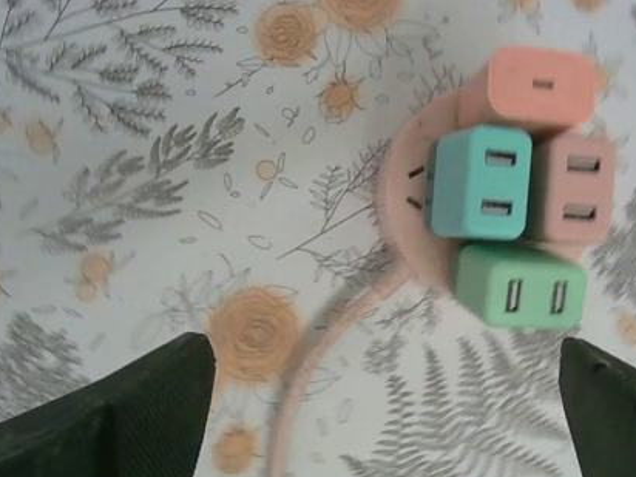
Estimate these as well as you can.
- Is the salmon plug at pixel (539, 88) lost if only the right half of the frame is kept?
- no
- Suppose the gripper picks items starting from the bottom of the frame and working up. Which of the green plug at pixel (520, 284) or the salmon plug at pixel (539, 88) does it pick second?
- the salmon plug
